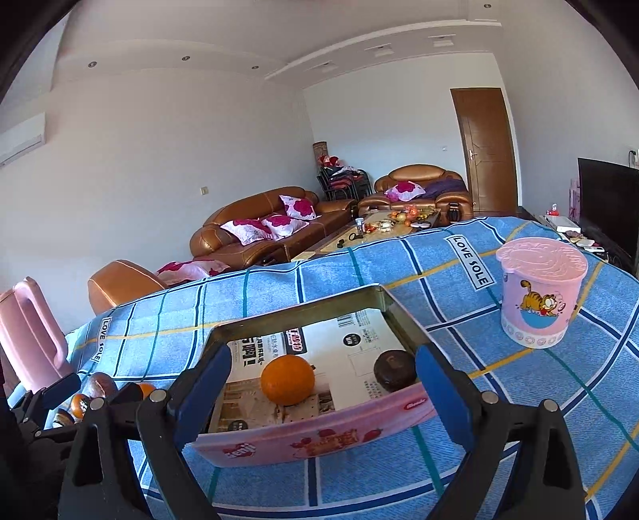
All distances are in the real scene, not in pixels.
Query: How far does the spot at (359, 264) sit from the spot at (467, 183)?
Result: 399.6cm or so.
Query: For this image, determine the depth of the spot at (376, 161).
Result: The camera is 378.9cm from the spot at (376, 161).
Query: What depth does the camera see the spot at (467, 183) at?
Result: 324.6cm.
Query: How much distance separates the camera from the spot at (370, 206)?
Result: 319.9cm, roughly.
Query: What's the depth of the spot at (454, 299) in this frame?
Result: Depth: 26.7cm.
